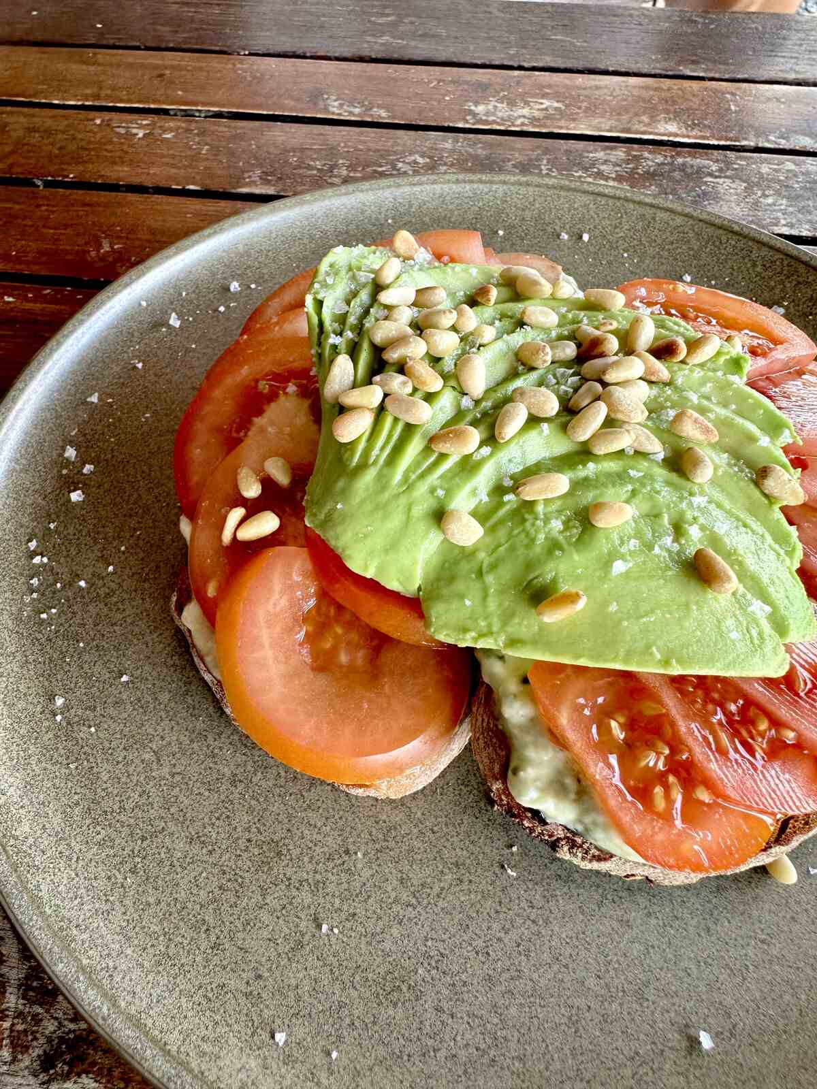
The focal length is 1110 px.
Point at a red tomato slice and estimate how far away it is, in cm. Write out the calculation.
Pixel: (331, 678)
Edges: (222, 604), (438, 751)
Apparent size = sqrt((438 - 222)^2 + (751 - 604)^2) = 261 px
True size ≈ 6.5 cm
Depth = focal length * true size / apparent size = 1110 * 6.5 / 261 = 27.6 cm
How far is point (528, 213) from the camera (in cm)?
41.5
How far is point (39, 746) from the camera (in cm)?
30.8
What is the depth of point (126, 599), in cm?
33.7
